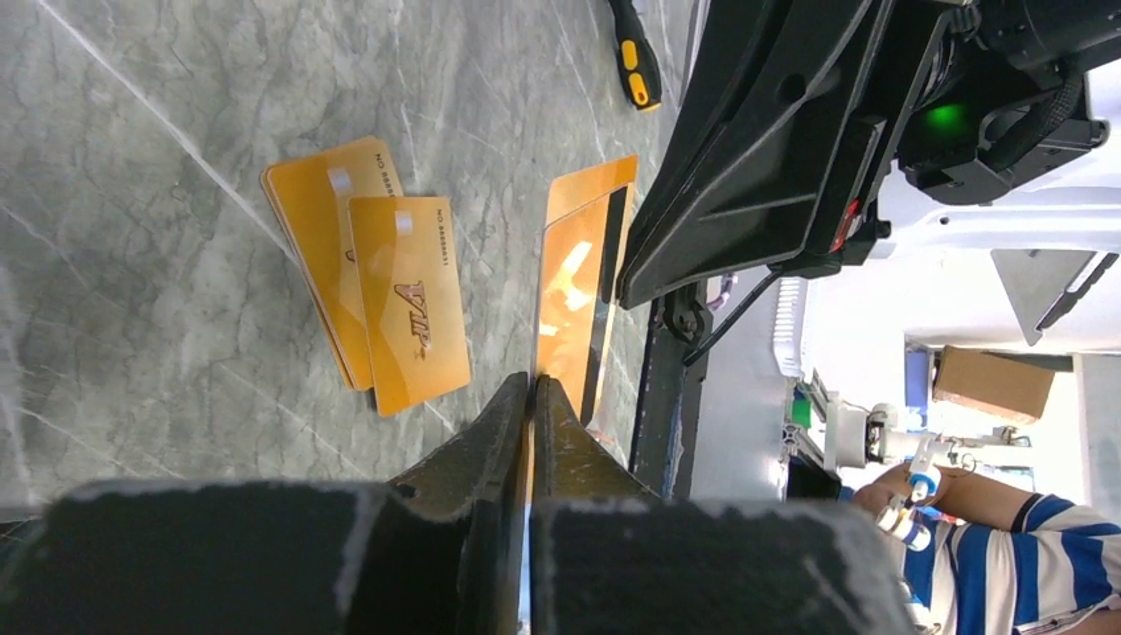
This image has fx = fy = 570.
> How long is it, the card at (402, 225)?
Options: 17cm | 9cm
9cm
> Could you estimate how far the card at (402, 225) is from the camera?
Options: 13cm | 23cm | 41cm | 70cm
23cm
